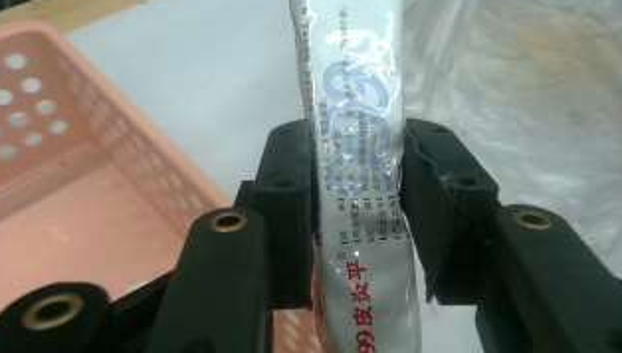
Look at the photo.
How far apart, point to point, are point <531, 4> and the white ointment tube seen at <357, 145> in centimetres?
38.7 cm
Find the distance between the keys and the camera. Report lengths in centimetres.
Not found
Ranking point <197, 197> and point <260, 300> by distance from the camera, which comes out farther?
Point <197, 197>
